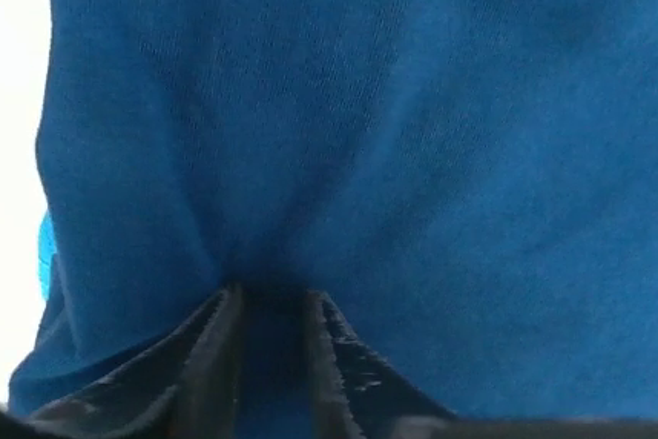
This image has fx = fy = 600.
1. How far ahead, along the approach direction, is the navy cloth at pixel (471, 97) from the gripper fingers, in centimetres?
3.1
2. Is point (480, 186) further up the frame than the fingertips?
yes
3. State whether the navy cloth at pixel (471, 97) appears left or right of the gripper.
right
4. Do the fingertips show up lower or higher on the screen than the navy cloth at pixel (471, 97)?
lower
